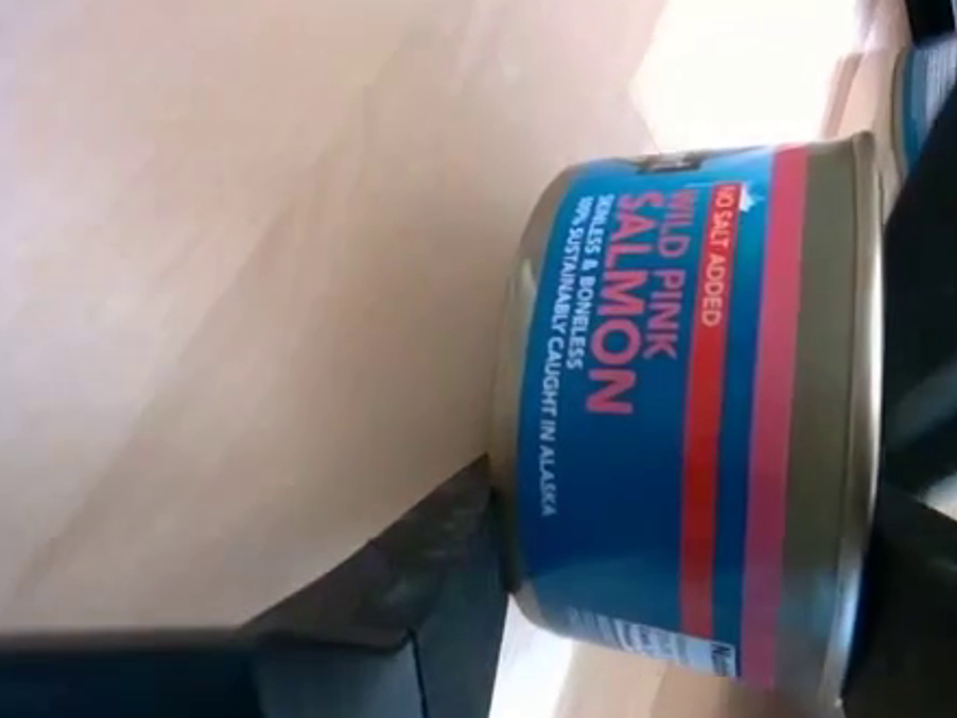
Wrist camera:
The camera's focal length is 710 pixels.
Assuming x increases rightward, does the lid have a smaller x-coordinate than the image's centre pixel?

No.

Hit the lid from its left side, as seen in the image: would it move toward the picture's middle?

No.

